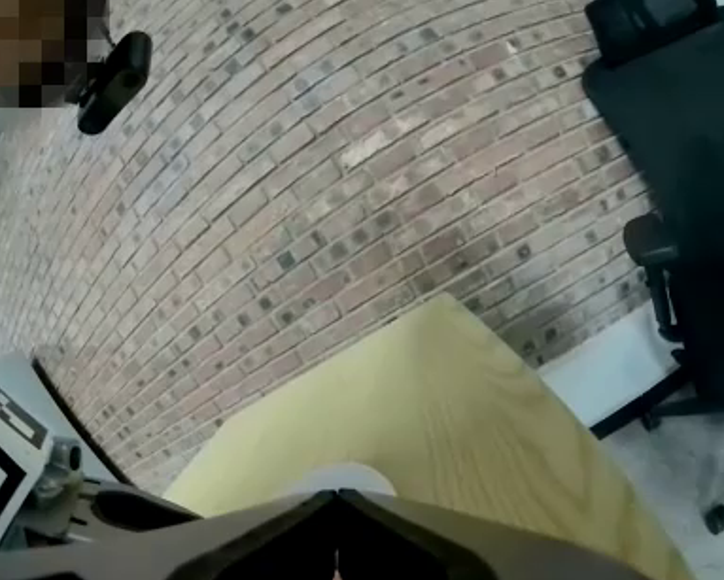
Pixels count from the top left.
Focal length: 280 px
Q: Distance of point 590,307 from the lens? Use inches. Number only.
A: 27.8
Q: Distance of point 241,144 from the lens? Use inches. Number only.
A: 27.4
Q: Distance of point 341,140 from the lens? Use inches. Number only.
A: 27.0
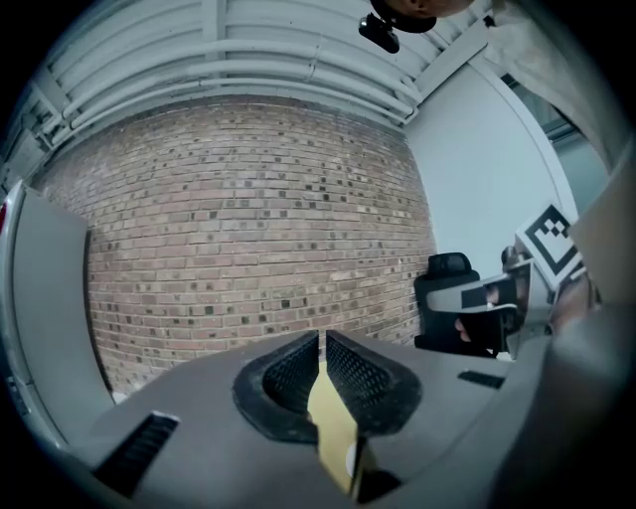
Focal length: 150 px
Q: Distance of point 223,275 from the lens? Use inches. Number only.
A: 25.4
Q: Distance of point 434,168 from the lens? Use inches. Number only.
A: 43.4
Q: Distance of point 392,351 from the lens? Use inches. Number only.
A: 2.8
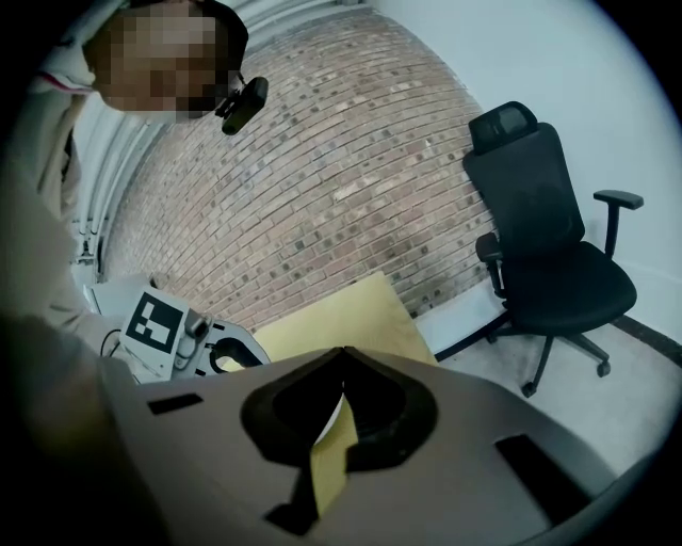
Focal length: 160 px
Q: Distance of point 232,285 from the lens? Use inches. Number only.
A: 33.1
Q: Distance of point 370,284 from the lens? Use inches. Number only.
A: 19.8
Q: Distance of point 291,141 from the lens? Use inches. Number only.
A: 26.1
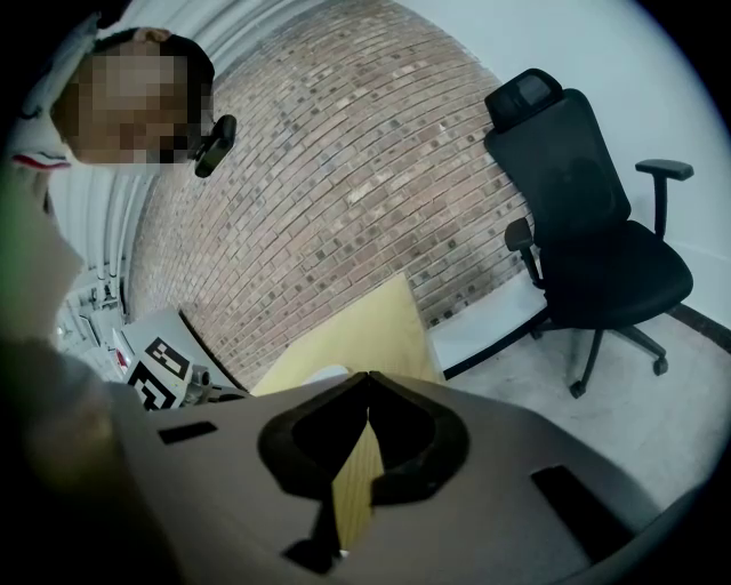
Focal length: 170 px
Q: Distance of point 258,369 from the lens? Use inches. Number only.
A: 43.2
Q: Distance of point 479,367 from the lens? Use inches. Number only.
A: 32.0
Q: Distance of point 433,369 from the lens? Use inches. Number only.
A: 6.2
